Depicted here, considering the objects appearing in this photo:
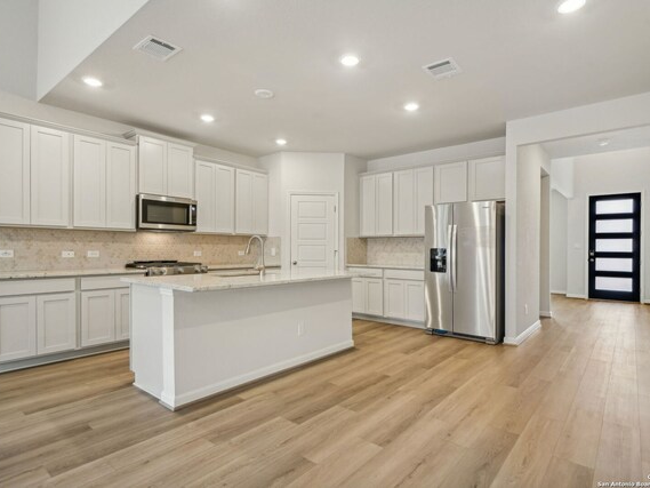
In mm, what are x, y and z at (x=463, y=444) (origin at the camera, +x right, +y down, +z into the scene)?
(825, 1191, 2223)

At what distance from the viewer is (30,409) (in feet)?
8.86

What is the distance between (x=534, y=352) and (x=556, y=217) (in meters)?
6.55

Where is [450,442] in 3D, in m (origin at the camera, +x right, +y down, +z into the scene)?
(0.76, 1.19, 2.24)

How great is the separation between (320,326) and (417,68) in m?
2.61

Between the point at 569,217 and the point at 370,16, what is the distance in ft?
28.0

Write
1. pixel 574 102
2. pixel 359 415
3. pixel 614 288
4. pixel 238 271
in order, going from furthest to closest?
pixel 614 288, pixel 238 271, pixel 574 102, pixel 359 415

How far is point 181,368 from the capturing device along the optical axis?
8.96 feet

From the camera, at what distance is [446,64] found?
314 centimetres

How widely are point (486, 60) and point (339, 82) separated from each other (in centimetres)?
126

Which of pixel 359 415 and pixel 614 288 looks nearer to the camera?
pixel 359 415

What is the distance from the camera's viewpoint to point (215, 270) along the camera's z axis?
519 centimetres

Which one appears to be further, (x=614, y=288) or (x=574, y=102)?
(x=614, y=288)

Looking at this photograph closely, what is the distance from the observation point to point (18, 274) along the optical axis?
3.50 m

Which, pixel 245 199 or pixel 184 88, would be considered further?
pixel 245 199

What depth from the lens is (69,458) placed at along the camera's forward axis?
81.8 inches

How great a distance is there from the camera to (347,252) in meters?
6.25

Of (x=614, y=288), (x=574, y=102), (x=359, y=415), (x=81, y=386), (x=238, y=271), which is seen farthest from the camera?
(x=614, y=288)

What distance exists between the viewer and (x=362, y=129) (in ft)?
16.2

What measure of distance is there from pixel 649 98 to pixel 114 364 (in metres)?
5.88

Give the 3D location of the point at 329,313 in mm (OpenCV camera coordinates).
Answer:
(51, 751, 4043)

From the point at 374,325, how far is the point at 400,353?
156cm

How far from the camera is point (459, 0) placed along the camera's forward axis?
2320 millimetres
